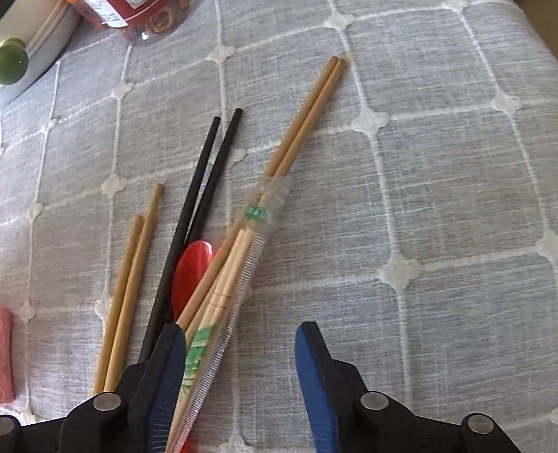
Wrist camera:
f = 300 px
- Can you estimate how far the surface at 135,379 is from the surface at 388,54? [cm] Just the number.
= 18.5
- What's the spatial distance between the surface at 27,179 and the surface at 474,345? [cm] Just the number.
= 29.5
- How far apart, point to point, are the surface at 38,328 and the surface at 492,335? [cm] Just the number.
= 24.5
